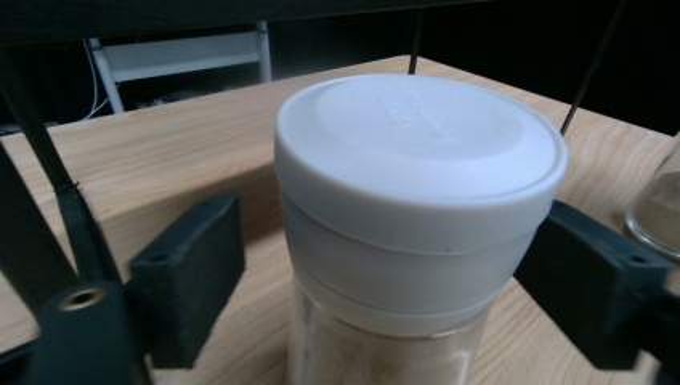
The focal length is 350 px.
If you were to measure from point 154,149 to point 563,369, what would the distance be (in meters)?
0.254

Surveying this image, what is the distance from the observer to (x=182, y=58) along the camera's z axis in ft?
3.851

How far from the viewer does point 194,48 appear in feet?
3.903

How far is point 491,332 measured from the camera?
0.487 ft

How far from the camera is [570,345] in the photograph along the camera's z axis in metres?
0.146

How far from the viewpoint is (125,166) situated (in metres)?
0.216

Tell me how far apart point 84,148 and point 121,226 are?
0.292 ft

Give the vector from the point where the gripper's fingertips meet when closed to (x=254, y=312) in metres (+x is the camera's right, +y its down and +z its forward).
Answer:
(-0.046, 0.043, 0.033)

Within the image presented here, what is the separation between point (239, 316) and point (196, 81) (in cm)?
138.2

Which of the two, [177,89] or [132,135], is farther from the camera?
[177,89]

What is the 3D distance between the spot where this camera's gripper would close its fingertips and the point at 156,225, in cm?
12.4

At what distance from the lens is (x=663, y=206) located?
20.4 centimetres

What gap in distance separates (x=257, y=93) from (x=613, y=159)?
0.314 metres

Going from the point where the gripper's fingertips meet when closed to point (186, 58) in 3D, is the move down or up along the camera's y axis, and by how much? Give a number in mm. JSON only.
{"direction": "up", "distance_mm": 466}

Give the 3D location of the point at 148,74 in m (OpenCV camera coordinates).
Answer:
(-0.625, -0.386, 1.128)

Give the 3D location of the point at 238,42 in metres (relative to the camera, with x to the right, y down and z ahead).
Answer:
(-0.375, -0.553, 1.275)

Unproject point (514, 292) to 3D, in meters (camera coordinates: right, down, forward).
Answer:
(0.083, 0.048, 0.166)

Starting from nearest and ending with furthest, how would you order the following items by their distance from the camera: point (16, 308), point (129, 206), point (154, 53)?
point (16, 308) → point (129, 206) → point (154, 53)

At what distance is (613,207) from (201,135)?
295mm

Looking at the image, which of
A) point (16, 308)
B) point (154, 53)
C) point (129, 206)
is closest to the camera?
point (16, 308)

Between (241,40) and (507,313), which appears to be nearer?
(507,313)

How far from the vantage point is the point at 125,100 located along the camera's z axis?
1192mm

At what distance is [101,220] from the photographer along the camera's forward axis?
0.177m

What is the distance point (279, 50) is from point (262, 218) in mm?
1424

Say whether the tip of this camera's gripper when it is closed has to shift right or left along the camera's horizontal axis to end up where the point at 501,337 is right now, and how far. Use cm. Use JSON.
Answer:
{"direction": "right", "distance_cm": 5.9}

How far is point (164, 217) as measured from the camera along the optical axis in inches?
7.24
